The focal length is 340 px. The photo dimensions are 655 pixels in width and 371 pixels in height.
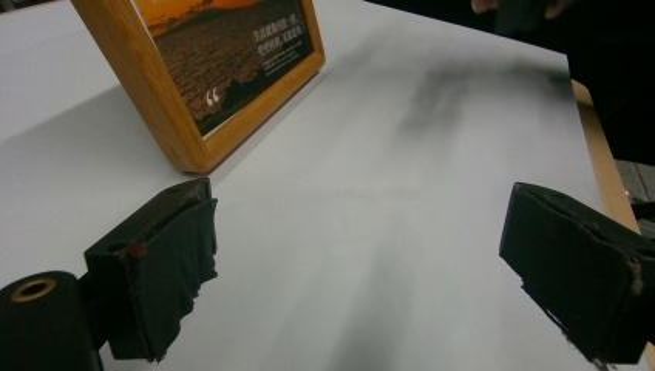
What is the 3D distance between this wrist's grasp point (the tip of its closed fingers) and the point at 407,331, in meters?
0.066

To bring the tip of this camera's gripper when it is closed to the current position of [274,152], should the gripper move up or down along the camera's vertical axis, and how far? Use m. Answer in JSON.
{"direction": "up", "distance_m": 0.029}

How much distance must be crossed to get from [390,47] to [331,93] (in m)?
0.130

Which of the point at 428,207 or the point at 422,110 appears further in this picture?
the point at 422,110

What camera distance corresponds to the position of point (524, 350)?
0.143 meters

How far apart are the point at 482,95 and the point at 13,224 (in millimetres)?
342

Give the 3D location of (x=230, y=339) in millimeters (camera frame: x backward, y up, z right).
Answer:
(-130, -60, -38)

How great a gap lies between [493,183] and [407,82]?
0.428 feet

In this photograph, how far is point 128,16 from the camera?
0.140 meters

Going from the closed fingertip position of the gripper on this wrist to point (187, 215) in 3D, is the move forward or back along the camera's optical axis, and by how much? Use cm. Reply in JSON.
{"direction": "back", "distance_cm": 3.5}

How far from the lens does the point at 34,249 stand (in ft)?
0.479

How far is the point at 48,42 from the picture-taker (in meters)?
0.273

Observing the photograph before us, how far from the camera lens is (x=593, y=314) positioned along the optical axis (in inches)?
2.45

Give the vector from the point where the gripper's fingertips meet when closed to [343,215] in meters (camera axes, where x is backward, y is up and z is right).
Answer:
(-0.070, -0.009, -0.001)

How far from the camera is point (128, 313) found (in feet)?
0.203

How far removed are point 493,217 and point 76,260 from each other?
21.5cm

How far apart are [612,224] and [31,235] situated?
209 millimetres

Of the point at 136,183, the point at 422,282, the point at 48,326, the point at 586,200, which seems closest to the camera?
the point at 48,326

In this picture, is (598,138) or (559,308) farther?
(598,138)

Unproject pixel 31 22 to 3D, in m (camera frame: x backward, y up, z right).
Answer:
(-0.293, 0.144, -0.260)

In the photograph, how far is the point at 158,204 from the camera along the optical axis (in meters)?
0.078

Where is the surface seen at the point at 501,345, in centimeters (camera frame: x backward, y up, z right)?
(-14.3, -6.9, 7.5)

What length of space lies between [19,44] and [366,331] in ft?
1.112

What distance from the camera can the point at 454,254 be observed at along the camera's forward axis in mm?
174

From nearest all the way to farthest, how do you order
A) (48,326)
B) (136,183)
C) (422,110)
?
1. (48,326)
2. (136,183)
3. (422,110)

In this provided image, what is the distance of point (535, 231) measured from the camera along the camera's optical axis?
0.250ft
